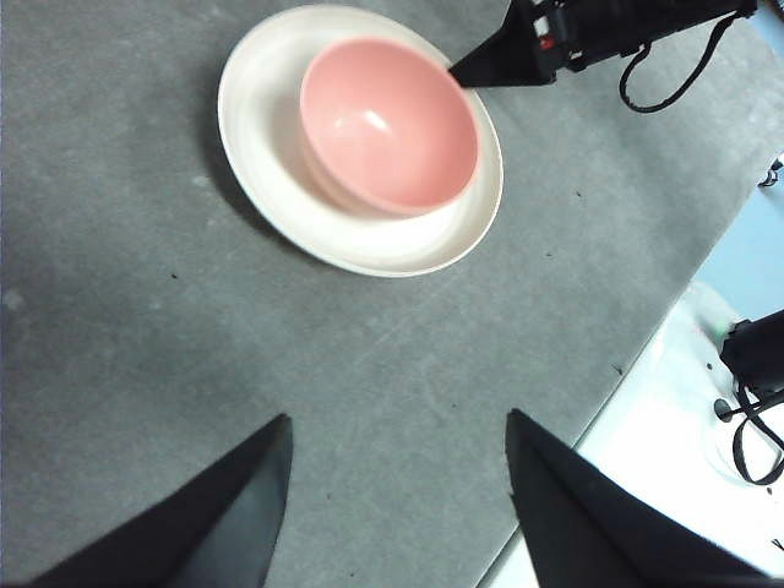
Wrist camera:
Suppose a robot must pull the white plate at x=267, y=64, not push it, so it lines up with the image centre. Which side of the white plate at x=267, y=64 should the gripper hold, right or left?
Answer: right
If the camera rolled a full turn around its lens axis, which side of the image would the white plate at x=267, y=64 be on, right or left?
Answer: left
